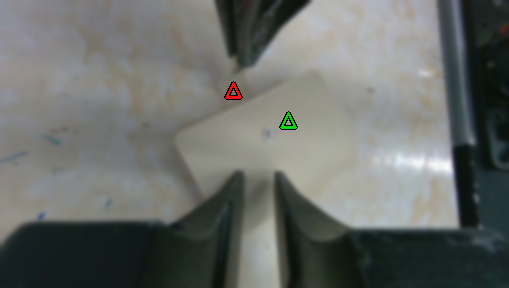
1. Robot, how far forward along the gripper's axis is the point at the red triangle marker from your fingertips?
6.9 cm
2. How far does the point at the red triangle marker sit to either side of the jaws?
left 1.9 cm
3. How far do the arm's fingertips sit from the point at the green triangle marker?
4.3 cm
